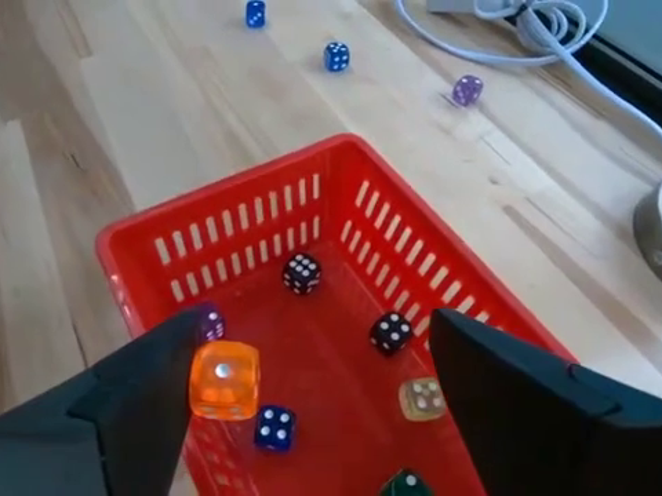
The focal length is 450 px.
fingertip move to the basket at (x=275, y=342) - 1.3 centimetres left / 5.0 centimetres down / 7.0 centimetres forward.
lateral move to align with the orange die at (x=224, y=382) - 2.2 centimetres left.
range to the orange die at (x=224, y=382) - 9.5 centimetres.
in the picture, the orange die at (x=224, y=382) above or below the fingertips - Below.
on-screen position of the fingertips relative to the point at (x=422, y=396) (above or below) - Above.
